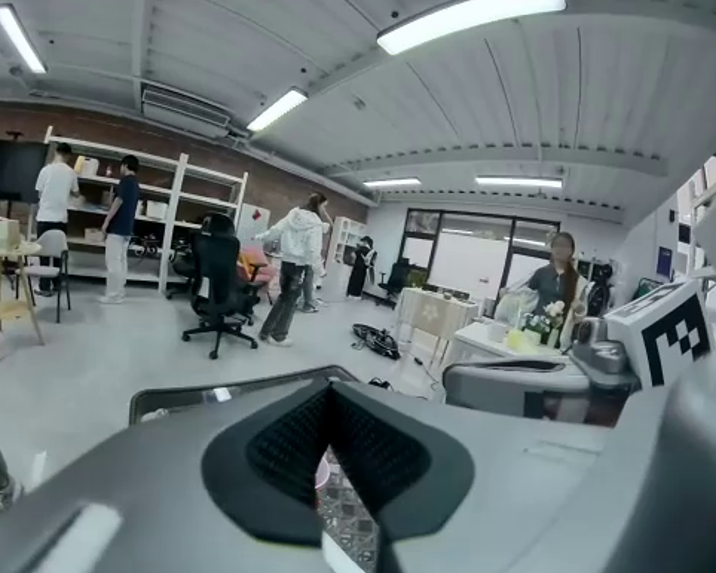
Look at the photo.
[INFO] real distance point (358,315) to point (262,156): 3.4 m.
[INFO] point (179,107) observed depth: 1.9 m.
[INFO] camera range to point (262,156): 3.4 m.
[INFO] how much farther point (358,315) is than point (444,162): 1.0 m.
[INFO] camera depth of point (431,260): 5.2 m.
